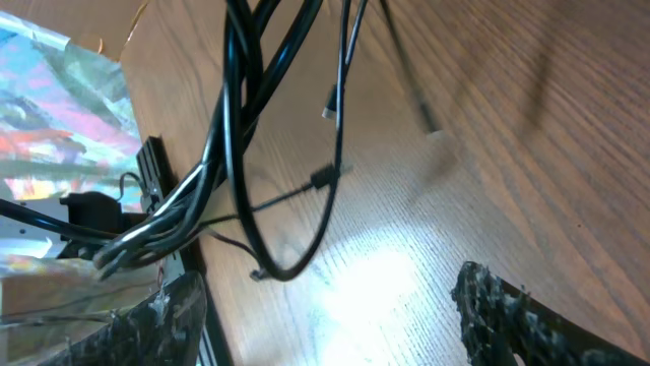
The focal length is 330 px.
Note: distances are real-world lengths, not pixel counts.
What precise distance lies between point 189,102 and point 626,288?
0.616m

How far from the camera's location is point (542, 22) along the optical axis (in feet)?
0.878

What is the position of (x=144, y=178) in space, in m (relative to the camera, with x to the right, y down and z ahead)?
(-0.325, -0.006, 0.602)

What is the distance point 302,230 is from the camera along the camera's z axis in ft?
1.292

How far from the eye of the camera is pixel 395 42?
349 millimetres

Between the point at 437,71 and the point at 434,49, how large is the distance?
2.4 cm

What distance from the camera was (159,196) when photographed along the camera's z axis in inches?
21.72

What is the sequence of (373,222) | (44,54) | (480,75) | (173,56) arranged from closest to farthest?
(480,75) < (373,222) < (173,56) < (44,54)

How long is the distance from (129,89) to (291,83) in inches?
20.97

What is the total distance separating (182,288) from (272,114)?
0.389 metres

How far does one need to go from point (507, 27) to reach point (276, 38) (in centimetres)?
29.9

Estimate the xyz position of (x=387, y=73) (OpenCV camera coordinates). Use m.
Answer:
(0.070, -0.115, 0.350)

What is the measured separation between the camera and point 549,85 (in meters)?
0.259

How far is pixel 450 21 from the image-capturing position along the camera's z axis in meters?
0.316

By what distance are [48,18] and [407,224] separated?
35.17 inches

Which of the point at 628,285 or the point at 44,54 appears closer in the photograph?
the point at 628,285

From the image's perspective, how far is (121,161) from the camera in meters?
1.106

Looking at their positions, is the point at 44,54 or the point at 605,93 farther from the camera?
the point at 44,54

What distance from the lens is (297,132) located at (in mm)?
419

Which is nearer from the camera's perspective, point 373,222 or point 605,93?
point 605,93

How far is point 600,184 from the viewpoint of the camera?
0.764 ft

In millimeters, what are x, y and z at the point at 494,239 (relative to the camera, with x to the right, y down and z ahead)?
(142, 48, 269)

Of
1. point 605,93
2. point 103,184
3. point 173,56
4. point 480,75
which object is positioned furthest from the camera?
point 103,184
